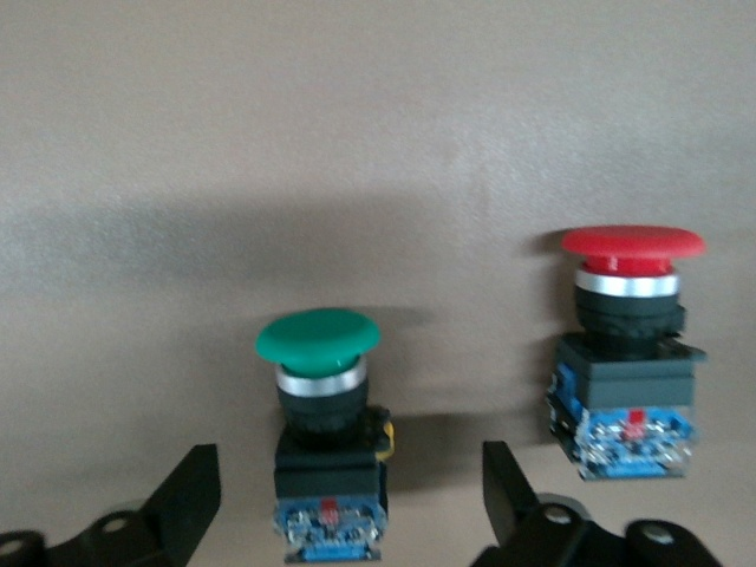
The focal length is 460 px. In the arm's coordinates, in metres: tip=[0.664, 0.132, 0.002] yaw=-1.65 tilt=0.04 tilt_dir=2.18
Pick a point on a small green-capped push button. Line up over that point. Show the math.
Small green-capped push button: at (319, 343)
Where the gripper would land: (350, 451)
Error right in the image ≈ -0.007 m
Error up in the image ≈ 0.047 m
Image right, in the arm's axes = (cos(yaw), sin(yaw)) = (cos(-1.65), sin(-1.65)) = (-0.079, -0.997)
Image up, in the arm's axes = (-sin(yaw), cos(yaw)) = (0.997, -0.079)
Move = error right × image right + error up × image up = -0.007 × (-0.079, -0.997) + 0.047 × (0.997, -0.079) = (0.047, 0.003) m
New position = tip + move = (0.664, 0.132) + (0.047, 0.003) = (0.711, 0.135) m
Length of the move = √(0.047² + 0.003²) = 0.047 m
Lined up before the move (within 0.02 m)? 0.047 ≥ 0.02, so no
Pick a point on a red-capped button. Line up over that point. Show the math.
Red-capped button: at (626, 251)
Where the gripper would land: (350, 451)
Error right in the image ≈ 0.082 m
Error up in the image ≈ 0.073 m
Image right, in the arm's axes = (cos(yaw), sin(yaw)) = (cos(-1.65), sin(-1.65)) = (-0.079, -0.997)
Image up, in the arm's axes = (-sin(yaw), cos(yaw)) = (0.997, -0.079)
Move = error right × image right + error up × image up = 0.082 × (-0.079, -0.997) + 0.073 × (0.997, -0.079) = (0.066, -0.088) m
New position = tip + move = (0.664, 0.132) + (0.066, -0.088) = (0.730, 0.044) m
Length of the move = √(0.066² + (-0.088)²) = 0.110 m
Lined up before the move (within 0.02 m)? 0.110 ≥ 0.02, so no
